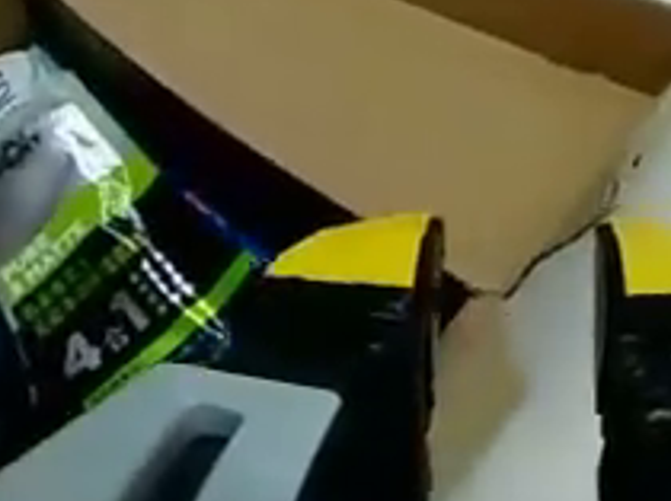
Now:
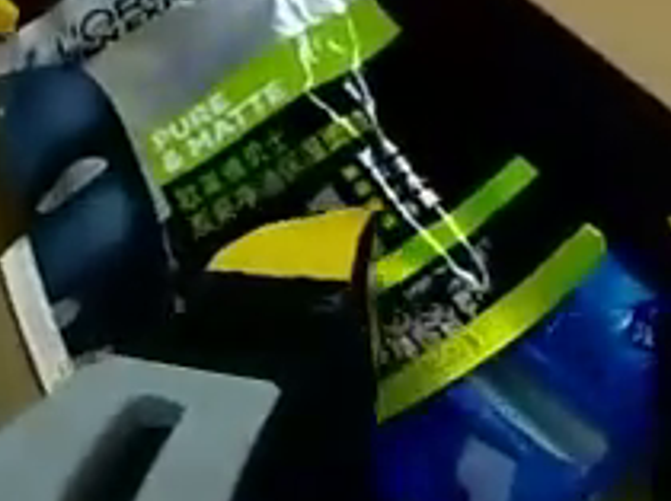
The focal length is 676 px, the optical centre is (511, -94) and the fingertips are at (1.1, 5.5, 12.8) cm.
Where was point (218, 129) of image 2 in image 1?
[45, 260]
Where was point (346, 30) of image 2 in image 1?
[124, 176]
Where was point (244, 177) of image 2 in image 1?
[65, 292]
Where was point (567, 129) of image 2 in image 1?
[280, 223]
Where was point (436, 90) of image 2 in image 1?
[188, 210]
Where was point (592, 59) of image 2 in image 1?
[285, 175]
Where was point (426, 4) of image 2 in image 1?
[176, 150]
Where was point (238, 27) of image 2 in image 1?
[50, 183]
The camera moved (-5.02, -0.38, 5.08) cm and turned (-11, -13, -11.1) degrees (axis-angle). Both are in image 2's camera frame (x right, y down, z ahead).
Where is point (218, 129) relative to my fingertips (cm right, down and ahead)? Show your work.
In image 1: (45, 260)
Lens distortion: too large to triangulate
Depth ≈ 14.7 cm
Right of the camera ≈ -7.1 cm
Down from the camera ≈ 5.4 cm
From the fingertips = (right, down, depth) - fingertips = (-7.1, 5.4, 14.7) - (1.1, 5.5, 12.8) = (-8.2, -0.1, 1.9) cm
Would the fingertips close on that exact spot? no
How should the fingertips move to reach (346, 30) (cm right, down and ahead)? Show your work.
In image 1: (124, 176)
Lens distortion: too large to triangulate
Depth ≈ 16.9 cm
Right of the camera ≈ -4.3 cm
Down from the camera ≈ 3.2 cm
From the fingertips = (right, down, depth) - fingertips = (-4.3, 3.2, 16.9) - (1.1, 5.5, 12.8) = (-5.4, -2.3, 4.1) cm
Would the fingertips close on that exact spot? no
